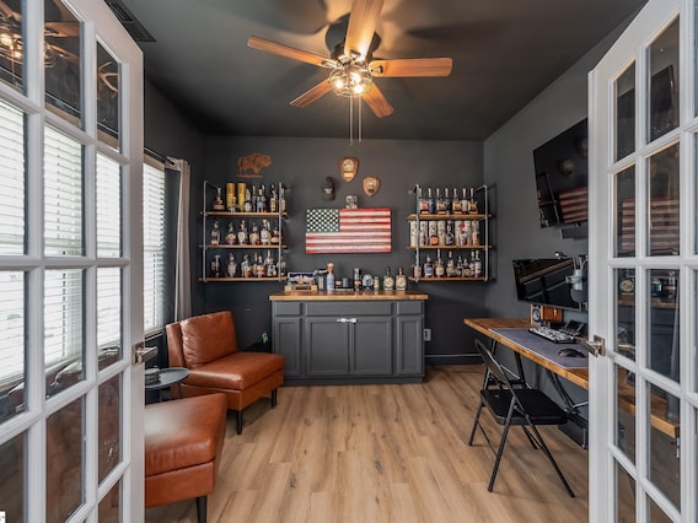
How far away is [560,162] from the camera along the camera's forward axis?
2.28 m

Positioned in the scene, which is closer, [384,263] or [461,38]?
[461,38]

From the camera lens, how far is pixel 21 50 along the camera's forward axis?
2.47 feet

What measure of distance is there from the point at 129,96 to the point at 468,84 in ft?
8.06

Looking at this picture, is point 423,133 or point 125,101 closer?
point 125,101

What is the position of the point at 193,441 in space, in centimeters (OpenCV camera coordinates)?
(-72, 84, 157)

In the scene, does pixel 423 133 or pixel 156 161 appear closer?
pixel 156 161

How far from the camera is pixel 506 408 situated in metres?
1.91

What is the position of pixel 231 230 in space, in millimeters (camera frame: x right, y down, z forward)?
(-1335, -358, 3834)

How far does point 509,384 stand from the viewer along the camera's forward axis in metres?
1.78

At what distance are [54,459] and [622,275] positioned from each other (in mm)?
1708

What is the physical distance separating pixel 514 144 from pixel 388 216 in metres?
1.53

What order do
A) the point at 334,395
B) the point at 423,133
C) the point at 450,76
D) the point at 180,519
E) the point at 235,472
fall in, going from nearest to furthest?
the point at 180,519
the point at 235,472
the point at 450,76
the point at 334,395
the point at 423,133

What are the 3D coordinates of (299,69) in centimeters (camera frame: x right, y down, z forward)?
(-37, -145, 250)

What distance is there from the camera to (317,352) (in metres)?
3.36

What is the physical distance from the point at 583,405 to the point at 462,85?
2.56 m

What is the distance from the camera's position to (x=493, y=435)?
238 centimetres

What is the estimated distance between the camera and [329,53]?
2.25 m

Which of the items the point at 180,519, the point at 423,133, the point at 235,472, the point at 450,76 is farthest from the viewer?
the point at 423,133

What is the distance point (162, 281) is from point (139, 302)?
2042mm

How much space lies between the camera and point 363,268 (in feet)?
13.1

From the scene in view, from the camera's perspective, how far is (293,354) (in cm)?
336

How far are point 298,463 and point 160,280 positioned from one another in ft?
6.46
